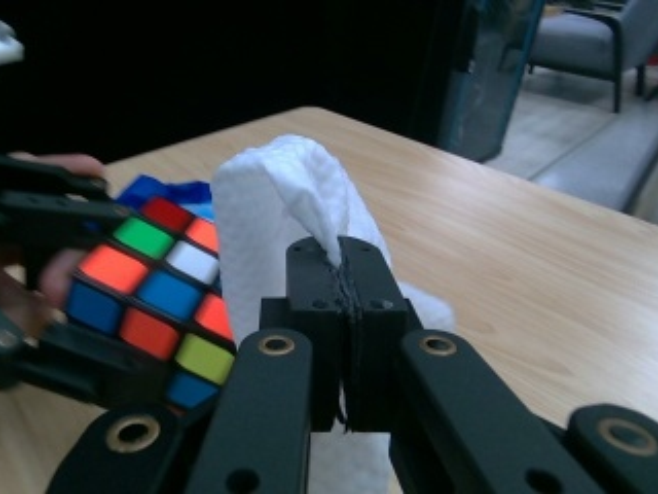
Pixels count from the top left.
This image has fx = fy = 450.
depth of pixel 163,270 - 15.2 cm
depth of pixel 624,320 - 33.5 cm
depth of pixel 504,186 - 49.6 cm
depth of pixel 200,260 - 16.6 cm
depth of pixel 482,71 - 161.9 cm
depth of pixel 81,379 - 12.8 cm
